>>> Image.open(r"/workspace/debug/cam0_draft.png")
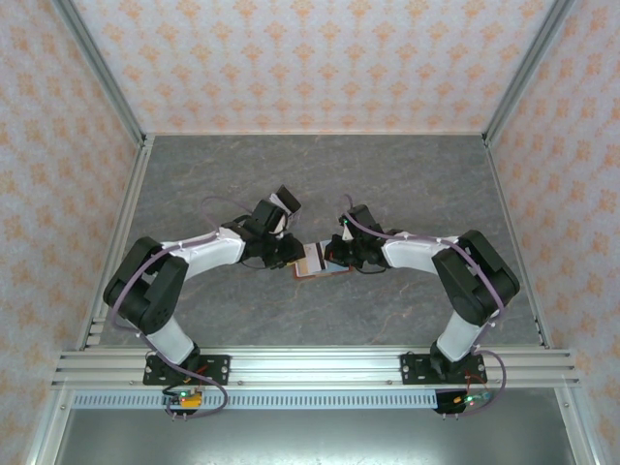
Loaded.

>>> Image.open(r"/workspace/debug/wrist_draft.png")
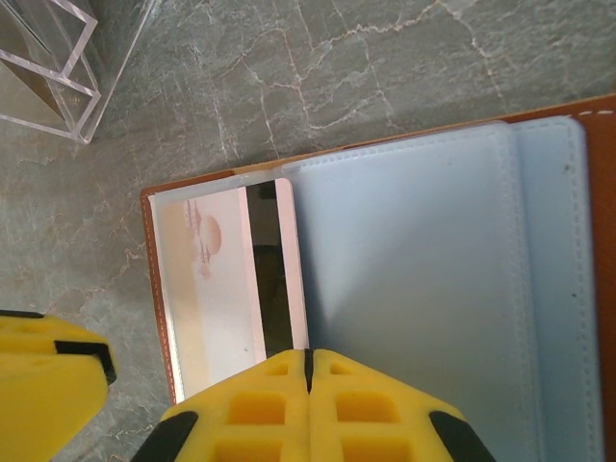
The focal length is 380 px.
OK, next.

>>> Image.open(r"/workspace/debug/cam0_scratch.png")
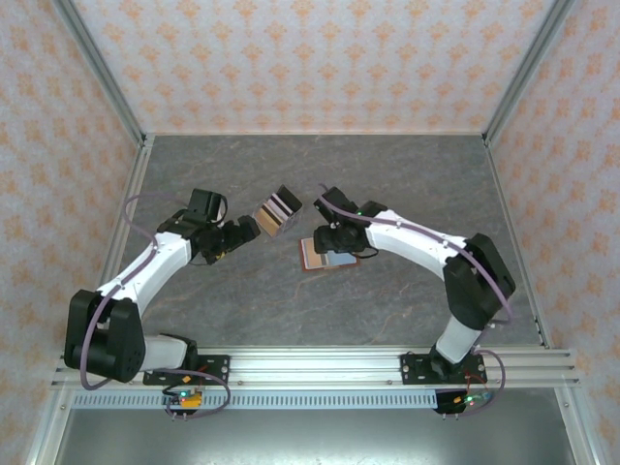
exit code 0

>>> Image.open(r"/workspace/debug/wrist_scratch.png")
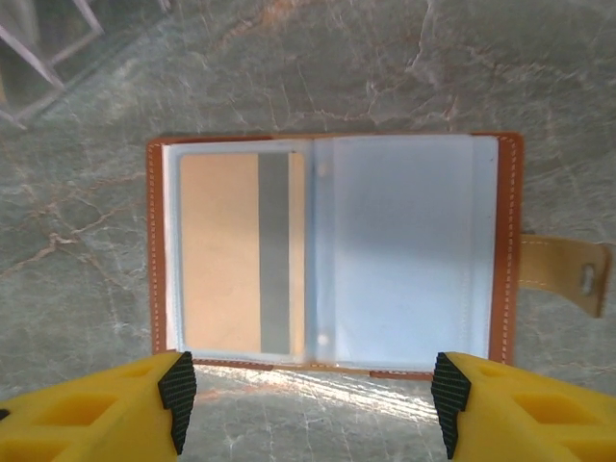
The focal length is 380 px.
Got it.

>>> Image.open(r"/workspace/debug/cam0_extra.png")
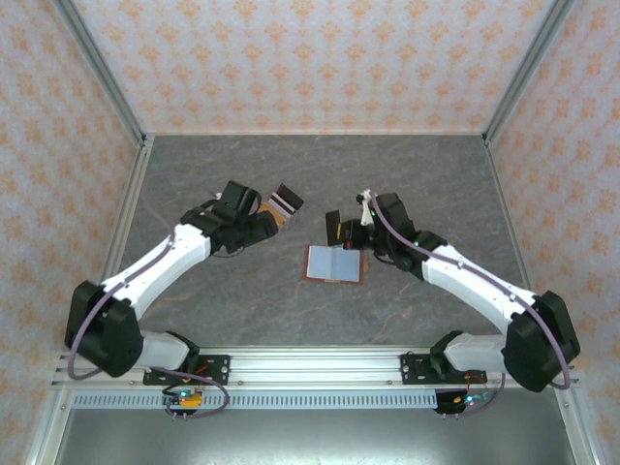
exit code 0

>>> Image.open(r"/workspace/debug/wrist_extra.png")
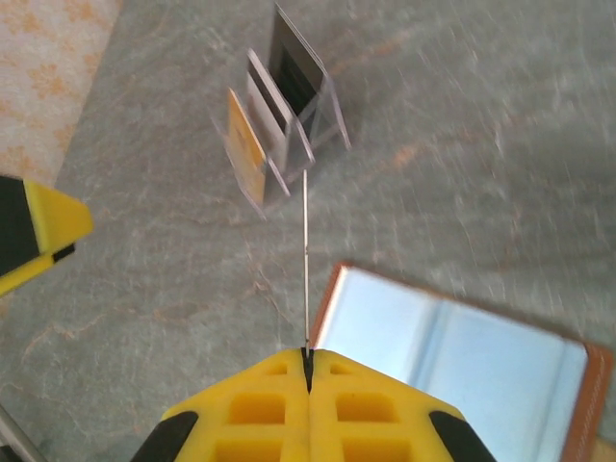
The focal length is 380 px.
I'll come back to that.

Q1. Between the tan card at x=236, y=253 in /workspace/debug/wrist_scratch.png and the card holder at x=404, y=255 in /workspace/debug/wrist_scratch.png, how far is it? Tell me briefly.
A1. Best guess: 0.071 meters.

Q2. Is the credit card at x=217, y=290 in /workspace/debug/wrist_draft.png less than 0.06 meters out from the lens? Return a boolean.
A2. false

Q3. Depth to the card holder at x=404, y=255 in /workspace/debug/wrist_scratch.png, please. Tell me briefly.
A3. It's 0.156 meters away.

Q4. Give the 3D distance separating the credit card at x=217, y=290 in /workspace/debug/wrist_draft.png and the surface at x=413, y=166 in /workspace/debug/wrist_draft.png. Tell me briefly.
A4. approx 0.079 meters

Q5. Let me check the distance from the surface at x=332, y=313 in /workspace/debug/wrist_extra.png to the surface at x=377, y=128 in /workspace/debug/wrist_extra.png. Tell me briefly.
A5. Just about 0.141 meters.

